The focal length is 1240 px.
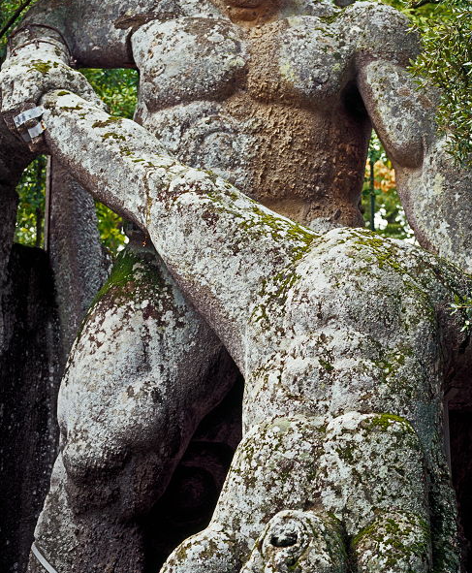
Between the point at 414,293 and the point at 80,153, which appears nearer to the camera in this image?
the point at 414,293

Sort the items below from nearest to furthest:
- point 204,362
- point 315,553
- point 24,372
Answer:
point 315,553
point 204,362
point 24,372

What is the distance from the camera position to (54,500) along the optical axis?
5.09 metres

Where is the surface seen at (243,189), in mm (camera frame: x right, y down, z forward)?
(34, -429, 5486)

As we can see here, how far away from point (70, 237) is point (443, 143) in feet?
6.49

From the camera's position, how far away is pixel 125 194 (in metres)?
5.03

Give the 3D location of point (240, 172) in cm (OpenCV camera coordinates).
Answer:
(2, -51, 550)

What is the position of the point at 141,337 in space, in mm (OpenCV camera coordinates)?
(-377, 206, 5013)

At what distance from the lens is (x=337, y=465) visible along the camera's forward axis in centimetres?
373

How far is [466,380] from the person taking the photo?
473 centimetres

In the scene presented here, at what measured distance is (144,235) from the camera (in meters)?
5.27

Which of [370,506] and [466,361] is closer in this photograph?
[370,506]

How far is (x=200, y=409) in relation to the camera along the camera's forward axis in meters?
5.09

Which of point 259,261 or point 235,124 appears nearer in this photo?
point 259,261

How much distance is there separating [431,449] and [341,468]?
417 mm

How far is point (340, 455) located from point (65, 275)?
9.22ft

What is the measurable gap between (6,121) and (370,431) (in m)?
2.59

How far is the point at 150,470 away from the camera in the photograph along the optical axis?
4977mm

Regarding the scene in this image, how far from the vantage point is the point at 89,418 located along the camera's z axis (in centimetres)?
493

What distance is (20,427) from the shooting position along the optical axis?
5867 mm

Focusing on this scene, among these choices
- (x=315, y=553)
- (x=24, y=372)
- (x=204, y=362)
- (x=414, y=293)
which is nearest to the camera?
(x=315, y=553)

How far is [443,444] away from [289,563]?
0.93 metres

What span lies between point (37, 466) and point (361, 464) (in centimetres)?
255
